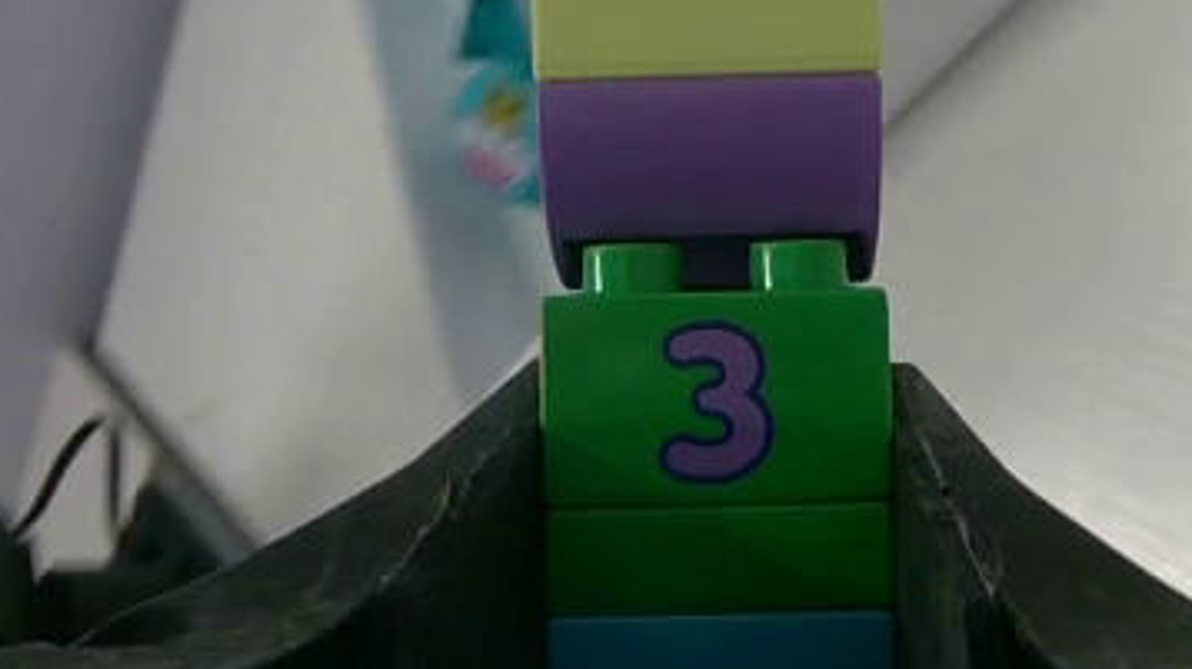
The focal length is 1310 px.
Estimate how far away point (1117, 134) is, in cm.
29.8
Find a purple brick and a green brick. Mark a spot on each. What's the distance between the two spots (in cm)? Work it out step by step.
Purple brick: pixel (707, 164), depth ≈ 12.2 cm
Green brick: pixel (687, 397), depth ≈ 12.0 cm
Difference in the image plane ≈ 2.1 cm
Depth difference = 12.2 - 12.0 = 0.2 cm
Straight-line distance = sqrt(difference in the image plane^2 + depth difference^2) = sqrt(2.1^2 + 0.2^2) = 2.1 cm
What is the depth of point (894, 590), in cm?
11.6
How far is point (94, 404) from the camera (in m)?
0.753
